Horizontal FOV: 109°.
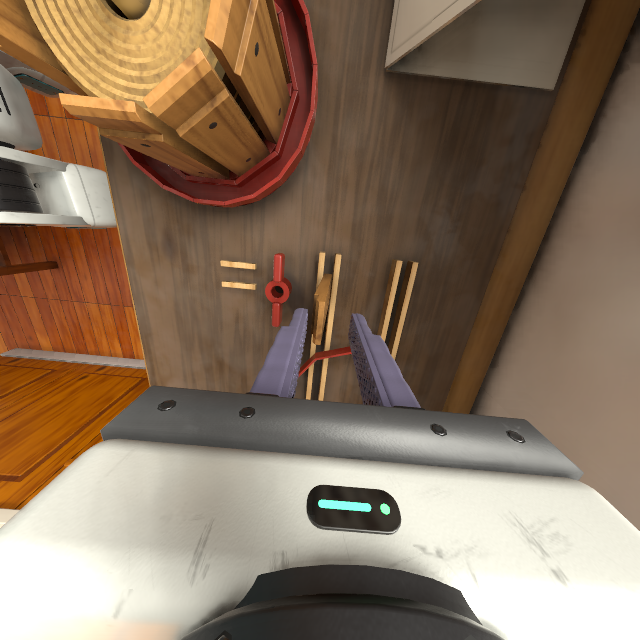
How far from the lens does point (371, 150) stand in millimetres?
283

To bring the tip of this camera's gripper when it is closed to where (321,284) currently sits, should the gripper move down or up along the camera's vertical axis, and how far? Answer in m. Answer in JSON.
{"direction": "up", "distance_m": 0.044}

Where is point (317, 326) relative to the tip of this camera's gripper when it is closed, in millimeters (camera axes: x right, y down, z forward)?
(-10, 3, -3)

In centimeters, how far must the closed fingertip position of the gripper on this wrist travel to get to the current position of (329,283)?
7.9

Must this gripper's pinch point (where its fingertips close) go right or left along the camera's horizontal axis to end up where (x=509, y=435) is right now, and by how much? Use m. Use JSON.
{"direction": "right", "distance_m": 0.051}

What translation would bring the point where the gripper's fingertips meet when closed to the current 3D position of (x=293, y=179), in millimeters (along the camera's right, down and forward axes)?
(-42, -185, 87)

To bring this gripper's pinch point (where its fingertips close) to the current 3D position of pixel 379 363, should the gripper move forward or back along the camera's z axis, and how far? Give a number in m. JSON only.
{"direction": "back", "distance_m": 0.084}

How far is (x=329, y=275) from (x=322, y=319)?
5.40 inches

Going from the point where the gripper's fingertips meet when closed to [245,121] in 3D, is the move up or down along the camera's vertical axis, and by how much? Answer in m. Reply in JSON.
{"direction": "up", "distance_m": 0.155}

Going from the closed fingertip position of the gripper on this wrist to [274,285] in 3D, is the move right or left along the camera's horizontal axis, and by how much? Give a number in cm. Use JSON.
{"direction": "left", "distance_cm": 7.1}

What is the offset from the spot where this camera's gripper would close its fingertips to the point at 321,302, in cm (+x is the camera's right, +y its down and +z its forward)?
(-0.6, -1.8, -1.1)

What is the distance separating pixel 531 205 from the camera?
0.314 metres

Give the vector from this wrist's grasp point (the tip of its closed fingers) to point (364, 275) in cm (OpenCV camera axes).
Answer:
(5.8, -6.9, 12.9)

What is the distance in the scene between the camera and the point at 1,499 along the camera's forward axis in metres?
0.688

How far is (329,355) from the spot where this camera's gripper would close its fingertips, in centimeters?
14.4

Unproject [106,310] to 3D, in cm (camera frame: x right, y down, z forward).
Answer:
(-120.5, -5.4, 129.0)

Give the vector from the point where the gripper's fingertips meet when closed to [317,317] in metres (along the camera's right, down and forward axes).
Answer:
(-0.010, -0.005, -0.005)

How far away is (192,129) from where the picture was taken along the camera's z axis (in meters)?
0.152

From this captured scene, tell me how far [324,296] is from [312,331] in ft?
0.131
